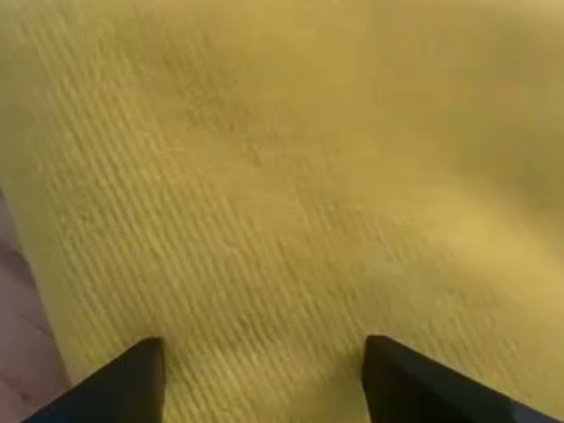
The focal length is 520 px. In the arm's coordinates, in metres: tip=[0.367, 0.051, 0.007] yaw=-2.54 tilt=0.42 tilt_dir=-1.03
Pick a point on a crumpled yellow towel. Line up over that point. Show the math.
Crumpled yellow towel: pixel (343, 170)
Spot straight below the gripper: (270, 356)
Error right in the image ≈ 0.017 m
Error up in the image ≈ 0.041 m
Image right, in the arm's axes = (cos(yaw), sin(yaw)) = (cos(-2.54), sin(-2.54)) = (-0.824, -0.566)
Image up, in the arm's axes = (-sin(yaw), cos(yaw)) = (0.566, -0.824)
Move = error right × image right + error up × image up = 0.017 × (-0.824, -0.566) + 0.041 × (0.566, -0.824) = (0.009, -0.043) m
New position = tip + move = (0.367, 0.051) + (0.009, -0.043) = (0.376, 0.008) m
Distance to move = √(0.009² + (-0.043)²) = 0.044 m
Lined up already (within 0.02 m)? 0.044 ≥ 0.02, so no
